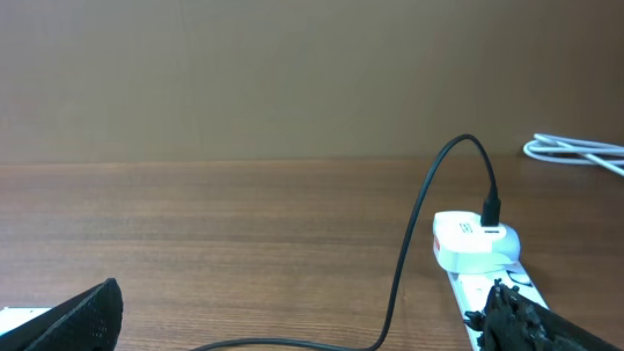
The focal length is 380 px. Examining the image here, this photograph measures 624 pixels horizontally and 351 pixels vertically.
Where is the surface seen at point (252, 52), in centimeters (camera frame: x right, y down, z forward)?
(-9.1, -19.0, 57.3)

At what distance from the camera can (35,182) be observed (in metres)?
0.601

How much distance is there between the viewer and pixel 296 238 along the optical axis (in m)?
0.436

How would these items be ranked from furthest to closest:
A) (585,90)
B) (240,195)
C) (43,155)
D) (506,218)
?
(43,155) > (585,90) > (240,195) > (506,218)

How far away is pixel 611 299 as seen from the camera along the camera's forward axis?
337mm

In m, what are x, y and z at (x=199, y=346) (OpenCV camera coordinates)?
(-0.091, 0.138, 0.303)

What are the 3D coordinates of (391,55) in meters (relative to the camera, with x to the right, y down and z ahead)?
(0.121, -0.182, 0.566)

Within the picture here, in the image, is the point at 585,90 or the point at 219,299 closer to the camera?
the point at 219,299

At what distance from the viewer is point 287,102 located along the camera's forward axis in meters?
0.607

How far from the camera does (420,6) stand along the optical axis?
53.2 cm

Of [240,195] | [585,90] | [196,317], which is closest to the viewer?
[196,317]

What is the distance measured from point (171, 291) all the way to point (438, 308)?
0.249m

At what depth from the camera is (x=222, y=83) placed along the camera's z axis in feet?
1.959

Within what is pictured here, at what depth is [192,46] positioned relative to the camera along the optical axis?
57.3cm

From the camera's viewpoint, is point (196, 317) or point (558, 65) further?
point (558, 65)

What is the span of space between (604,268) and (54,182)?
0.745 metres

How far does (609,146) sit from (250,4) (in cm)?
58.2

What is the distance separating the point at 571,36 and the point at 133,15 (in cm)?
64.7

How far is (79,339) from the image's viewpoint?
77 millimetres

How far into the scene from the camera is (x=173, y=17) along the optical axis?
0.554 m

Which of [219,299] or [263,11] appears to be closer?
[219,299]

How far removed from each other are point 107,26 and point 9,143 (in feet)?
1.014

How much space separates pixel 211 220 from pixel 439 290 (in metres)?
0.279
